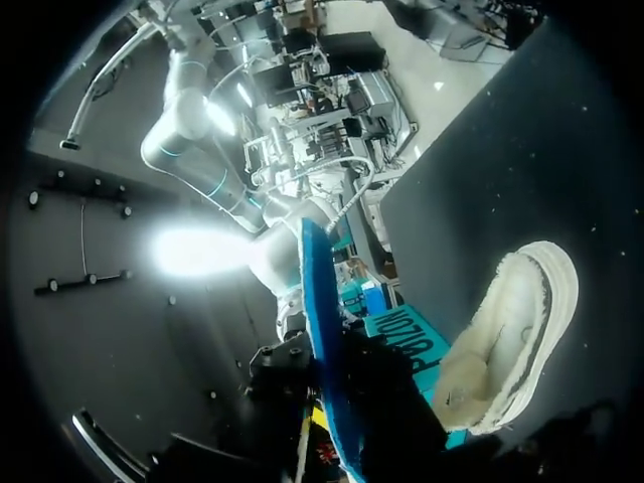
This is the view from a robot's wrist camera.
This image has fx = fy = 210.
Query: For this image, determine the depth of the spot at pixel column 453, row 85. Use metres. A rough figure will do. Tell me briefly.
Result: It's 0.8 m away.
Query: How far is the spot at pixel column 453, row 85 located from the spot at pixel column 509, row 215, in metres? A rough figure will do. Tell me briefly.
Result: Approximately 1.2 m.
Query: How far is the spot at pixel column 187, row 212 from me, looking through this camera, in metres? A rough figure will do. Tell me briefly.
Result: Maybe 2.1 m.
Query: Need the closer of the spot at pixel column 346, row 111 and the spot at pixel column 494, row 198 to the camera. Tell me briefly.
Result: The closer one is the spot at pixel column 494, row 198.
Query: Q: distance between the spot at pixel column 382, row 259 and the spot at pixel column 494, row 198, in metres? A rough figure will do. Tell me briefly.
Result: Estimated: 1.1 m.
